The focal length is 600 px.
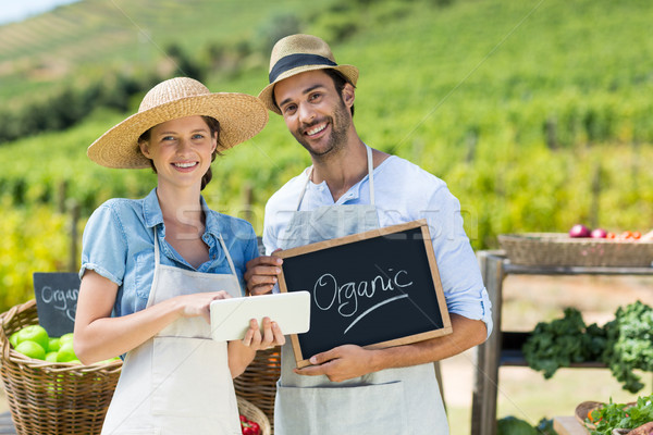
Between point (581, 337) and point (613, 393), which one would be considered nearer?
point (581, 337)

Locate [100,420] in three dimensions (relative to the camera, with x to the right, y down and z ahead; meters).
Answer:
(-0.81, 0.73, 2.15)

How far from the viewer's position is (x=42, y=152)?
23172mm

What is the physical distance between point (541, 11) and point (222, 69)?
70.4 feet

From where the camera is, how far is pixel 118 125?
5.68 feet

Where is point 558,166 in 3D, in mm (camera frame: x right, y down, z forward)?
(4059, -884, 10430)

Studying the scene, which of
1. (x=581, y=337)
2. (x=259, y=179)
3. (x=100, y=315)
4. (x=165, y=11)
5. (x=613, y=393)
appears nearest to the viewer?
(x=100, y=315)

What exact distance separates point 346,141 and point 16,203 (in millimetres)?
13532

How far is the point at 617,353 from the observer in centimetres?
309

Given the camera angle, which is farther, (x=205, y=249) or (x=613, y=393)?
(x=613, y=393)

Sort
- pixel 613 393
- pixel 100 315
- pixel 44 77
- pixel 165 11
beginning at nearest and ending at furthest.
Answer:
pixel 100 315 → pixel 613 393 → pixel 44 77 → pixel 165 11

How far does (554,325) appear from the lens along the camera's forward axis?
10.4 feet

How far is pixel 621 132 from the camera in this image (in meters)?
15.9

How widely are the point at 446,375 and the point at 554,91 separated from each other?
58.3 ft

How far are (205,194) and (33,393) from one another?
27.7 ft

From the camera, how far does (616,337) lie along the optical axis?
314 cm

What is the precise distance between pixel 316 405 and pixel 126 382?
0.62 meters

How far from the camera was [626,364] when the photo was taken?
3049mm

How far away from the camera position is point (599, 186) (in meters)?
9.91

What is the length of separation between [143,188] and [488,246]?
7.45 m

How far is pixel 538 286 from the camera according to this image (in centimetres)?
841

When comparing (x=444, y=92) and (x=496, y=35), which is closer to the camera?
(x=444, y=92)

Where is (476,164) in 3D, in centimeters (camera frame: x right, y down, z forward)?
(264, -93, 1052)
